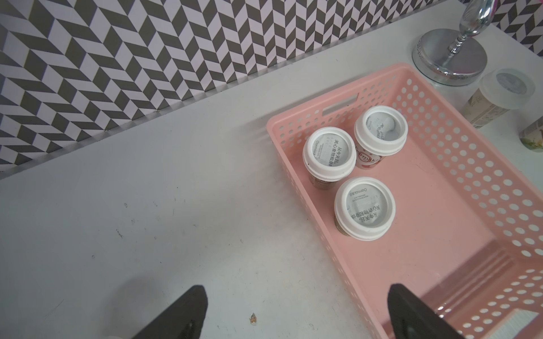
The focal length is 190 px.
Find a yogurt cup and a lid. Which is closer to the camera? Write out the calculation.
Yogurt cup: at (381, 125), depth ~ 28.4 cm
Lid: at (364, 205), depth ~ 23.4 cm
Compare the depths: 23.4 < 28.4
Answer: lid
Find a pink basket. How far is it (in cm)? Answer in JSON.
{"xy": [461, 246], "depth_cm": 28.1}
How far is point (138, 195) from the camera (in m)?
0.313
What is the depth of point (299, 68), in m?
0.432
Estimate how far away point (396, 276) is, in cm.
26.5
